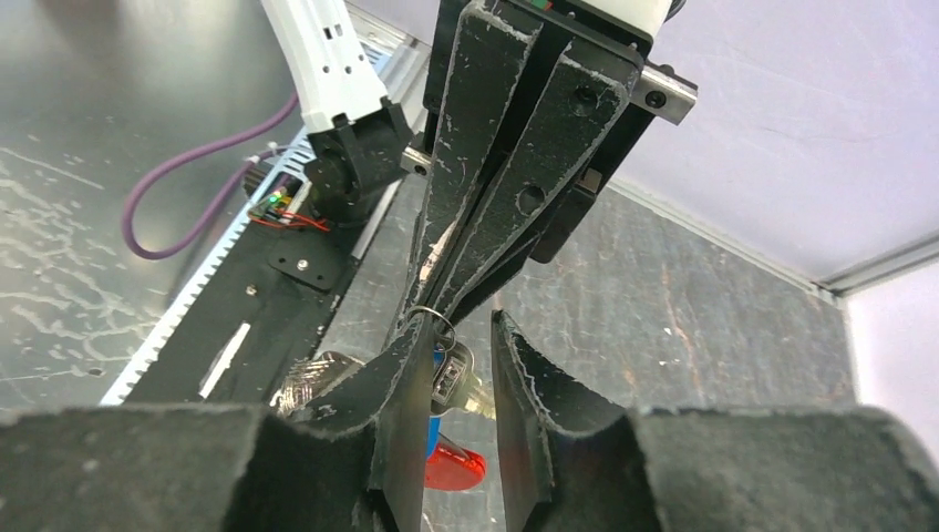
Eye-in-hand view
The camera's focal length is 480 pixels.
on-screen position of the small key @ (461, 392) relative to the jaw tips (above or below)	below
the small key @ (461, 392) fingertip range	2.5 centimeters
